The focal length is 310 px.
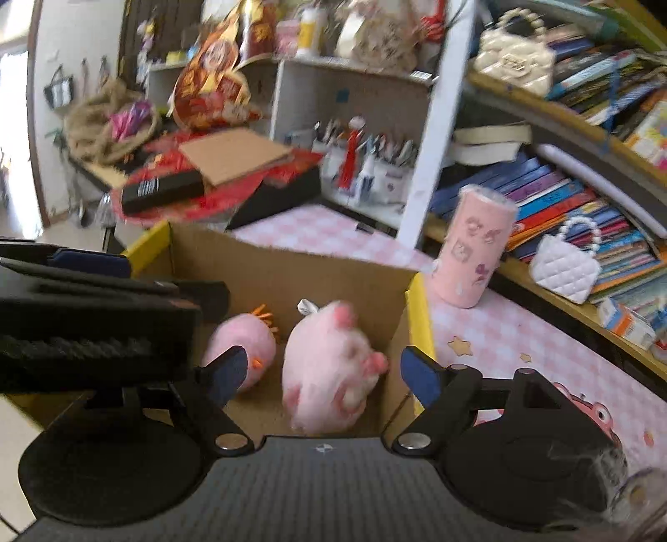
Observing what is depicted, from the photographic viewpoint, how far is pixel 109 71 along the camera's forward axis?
1.503 metres

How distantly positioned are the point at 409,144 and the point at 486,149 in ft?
0.916

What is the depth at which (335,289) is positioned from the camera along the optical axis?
27.1 cm

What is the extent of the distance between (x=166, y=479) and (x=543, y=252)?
555 mm

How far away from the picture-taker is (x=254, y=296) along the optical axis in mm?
288

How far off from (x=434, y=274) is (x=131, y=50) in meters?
2.338

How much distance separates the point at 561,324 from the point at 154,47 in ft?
7.042

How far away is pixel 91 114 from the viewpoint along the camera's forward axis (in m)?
0.718

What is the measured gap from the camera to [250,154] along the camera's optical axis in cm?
61.0

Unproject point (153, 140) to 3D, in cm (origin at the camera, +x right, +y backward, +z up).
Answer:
(-49.2, -74.5, 39.7)

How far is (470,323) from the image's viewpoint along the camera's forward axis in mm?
400

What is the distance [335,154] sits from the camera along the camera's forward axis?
28.38 inches

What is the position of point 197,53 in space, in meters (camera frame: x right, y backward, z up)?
(-0.336, -0.624, 0.601)

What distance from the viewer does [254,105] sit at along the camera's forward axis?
70.8 centimetres

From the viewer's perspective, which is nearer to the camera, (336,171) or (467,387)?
(467,387)

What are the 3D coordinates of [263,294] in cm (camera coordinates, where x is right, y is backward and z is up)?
(-5.5, -28.5, -1.6)

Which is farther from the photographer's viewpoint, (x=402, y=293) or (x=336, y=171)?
(x=336, y=171)

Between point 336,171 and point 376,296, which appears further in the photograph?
point 336,171

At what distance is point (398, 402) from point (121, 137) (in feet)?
3.267

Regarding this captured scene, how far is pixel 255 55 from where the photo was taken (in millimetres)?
596

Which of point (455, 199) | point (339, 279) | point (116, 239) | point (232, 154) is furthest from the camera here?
point (116, 239)

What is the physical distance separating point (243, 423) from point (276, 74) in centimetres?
80.2

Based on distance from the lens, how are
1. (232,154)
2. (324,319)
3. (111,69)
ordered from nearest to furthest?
1. (324,319)
2. (232,154)
3. (111,69)
